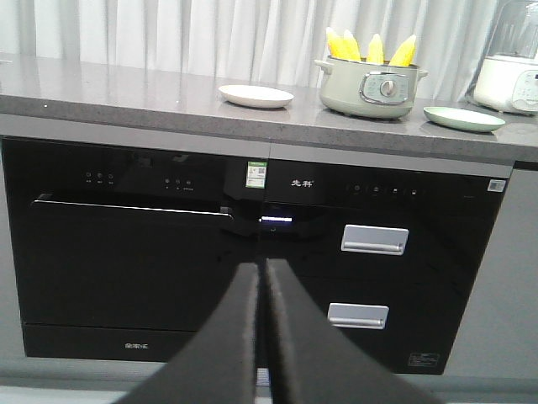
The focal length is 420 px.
Q1. The pot @ (363,88) width?
(A) 5.0 inches (B) 7.1 inches (C) 3.6 inches
A1. A

Q2. Tell me the actual length of the pot @ (363,88).
(A) 9.0 inches (B) 5.1 inches (C) 2.8 inches (D) 1.6 inches
A2. A

Q3. So how far away from us is the pot @ (363,88) in this picture?
(A) 18.1 inches (B) 39.8 inches
A3. B

